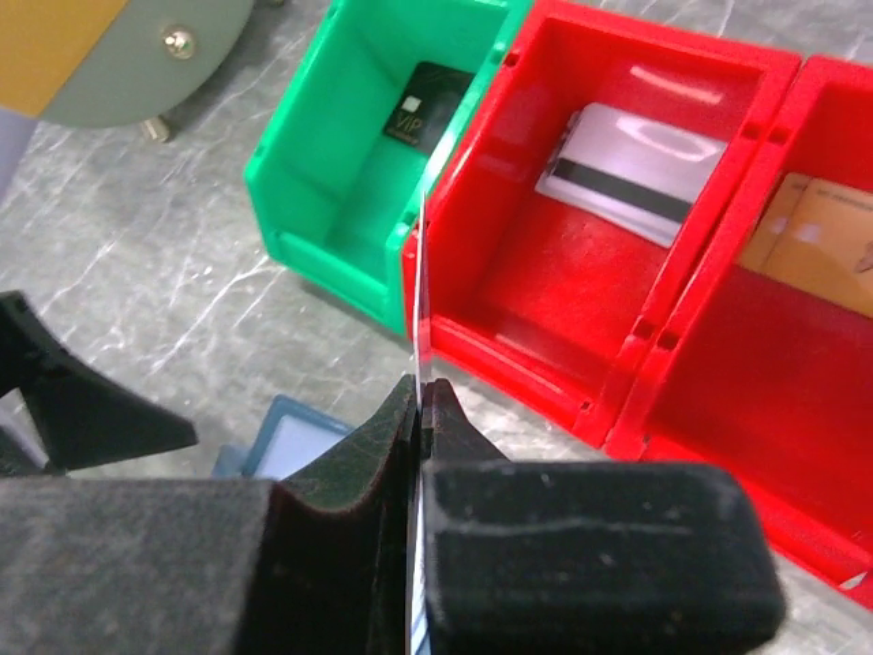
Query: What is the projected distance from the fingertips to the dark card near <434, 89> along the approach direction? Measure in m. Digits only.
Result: 0.264
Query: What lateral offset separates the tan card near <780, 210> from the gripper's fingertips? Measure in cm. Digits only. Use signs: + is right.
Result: 17.0
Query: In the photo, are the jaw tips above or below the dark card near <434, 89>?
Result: below
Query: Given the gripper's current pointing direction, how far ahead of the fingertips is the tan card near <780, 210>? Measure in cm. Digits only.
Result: 13.1
